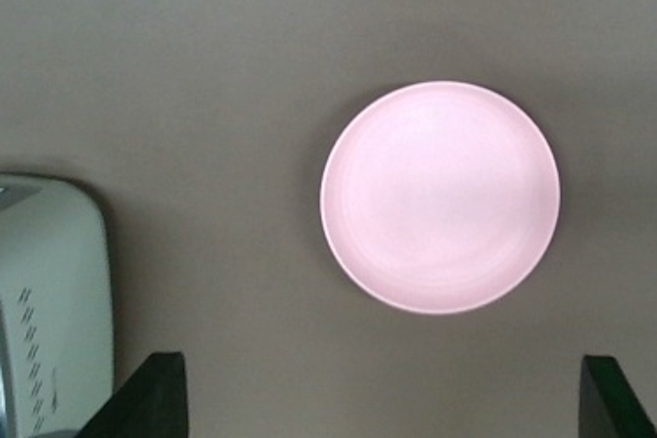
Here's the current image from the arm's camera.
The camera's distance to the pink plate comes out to 57.6 cm.
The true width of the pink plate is 19.7 cm.
